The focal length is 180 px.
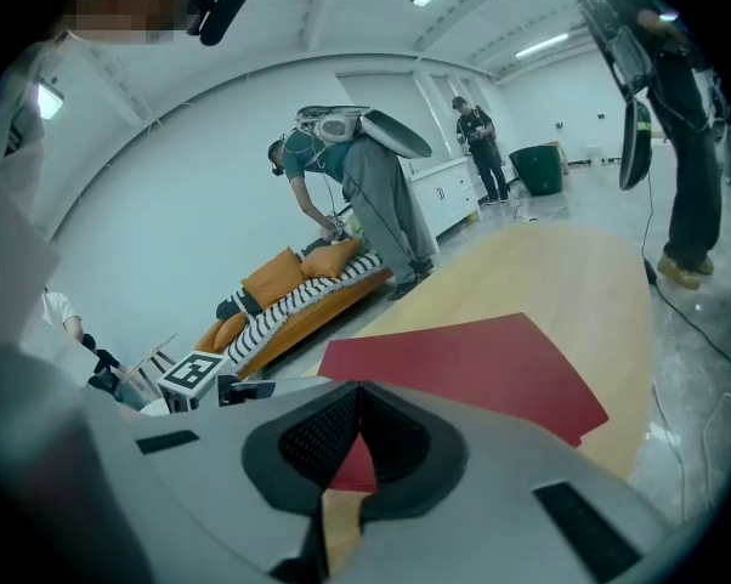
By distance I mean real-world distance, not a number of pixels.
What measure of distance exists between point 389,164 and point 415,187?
0.686 m

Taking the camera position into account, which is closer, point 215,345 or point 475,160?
point 215,345

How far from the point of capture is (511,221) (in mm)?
1573

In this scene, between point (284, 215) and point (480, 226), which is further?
point (480, 226)

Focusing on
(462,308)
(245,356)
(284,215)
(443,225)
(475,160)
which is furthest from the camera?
(475,160)

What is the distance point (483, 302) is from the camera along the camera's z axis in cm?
31.7

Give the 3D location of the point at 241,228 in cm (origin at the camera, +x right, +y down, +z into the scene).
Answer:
(-115.3, -58.8, 146.1)

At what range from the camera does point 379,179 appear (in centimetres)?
98.4

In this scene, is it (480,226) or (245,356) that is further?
(480,226)

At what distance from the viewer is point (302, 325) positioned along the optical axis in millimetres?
1193

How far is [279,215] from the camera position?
5.181 ft

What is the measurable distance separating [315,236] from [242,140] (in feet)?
4.062

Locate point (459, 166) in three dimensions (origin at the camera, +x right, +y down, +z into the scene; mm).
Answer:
(1081, -1431, 1736)

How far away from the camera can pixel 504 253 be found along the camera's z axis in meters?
0.415

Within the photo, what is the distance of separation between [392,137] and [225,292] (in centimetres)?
184.8

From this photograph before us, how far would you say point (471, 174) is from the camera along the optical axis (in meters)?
2.424

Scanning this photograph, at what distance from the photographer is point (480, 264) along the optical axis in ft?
1.415

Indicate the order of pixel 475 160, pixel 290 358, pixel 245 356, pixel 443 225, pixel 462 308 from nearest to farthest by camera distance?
pixel 462 308 < pixel 245 356 < pixel 290 358 < pixel 443 225 < pixel 475 160

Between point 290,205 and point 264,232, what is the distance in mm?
361

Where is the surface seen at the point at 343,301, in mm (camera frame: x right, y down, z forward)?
(-159, 69, 1285)

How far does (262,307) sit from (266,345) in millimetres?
500

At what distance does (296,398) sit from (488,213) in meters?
2.838

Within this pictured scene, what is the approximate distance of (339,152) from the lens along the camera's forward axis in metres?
0.955
